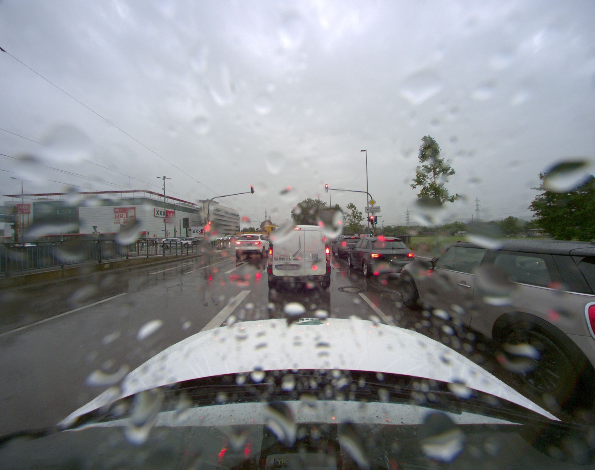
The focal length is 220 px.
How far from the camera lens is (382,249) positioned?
727 cm

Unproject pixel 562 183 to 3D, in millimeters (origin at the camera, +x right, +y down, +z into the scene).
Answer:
(34781, -6619, 29680)

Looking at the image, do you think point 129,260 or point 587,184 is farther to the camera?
point 587,184

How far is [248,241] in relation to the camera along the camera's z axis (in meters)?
14.3

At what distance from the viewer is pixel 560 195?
28148mm

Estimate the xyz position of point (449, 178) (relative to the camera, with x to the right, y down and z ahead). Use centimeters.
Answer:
(1134, -413, 1704)

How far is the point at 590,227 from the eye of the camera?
81.2 feet

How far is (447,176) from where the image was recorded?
17.0 metres

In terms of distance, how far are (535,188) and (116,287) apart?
4676 cm

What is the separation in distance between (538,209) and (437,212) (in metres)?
26.2

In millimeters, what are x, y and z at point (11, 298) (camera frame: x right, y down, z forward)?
(-7669, 1688, 5889)

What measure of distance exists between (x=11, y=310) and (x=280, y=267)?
7.66 m

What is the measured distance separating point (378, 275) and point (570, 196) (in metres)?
38.9

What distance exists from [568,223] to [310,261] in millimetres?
39223

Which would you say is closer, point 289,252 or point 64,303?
point 289,252

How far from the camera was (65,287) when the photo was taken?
7.01 m

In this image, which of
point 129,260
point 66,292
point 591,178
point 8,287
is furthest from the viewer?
point 591,178

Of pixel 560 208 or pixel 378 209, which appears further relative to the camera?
pixel 560 208

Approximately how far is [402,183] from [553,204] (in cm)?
2642

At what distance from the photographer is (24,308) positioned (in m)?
6.64

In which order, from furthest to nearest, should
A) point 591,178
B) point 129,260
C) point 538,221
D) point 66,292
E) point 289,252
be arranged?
point 538,221, point 591,178, point 129,260, point 66,292, point 289,252

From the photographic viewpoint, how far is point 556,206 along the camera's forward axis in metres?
31.1

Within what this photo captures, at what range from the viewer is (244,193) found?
76.1ft
